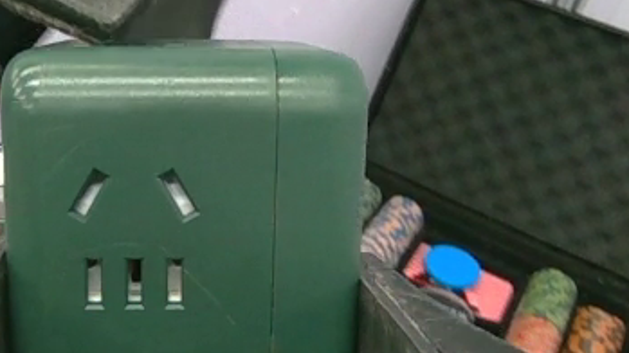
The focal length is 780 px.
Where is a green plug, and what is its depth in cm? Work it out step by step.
Location: (182, 144)
Edge pixels: (6, 213), (355, 213)
Apparent size = 355 - 6 = 349 px
True size ~ 5.5 cm
Depth = focal length * true size / apparent size = 780 * 5.5 / 349 = 12.3 cm
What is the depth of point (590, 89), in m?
0.680
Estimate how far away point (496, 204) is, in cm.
73.2
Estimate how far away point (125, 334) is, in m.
0.124
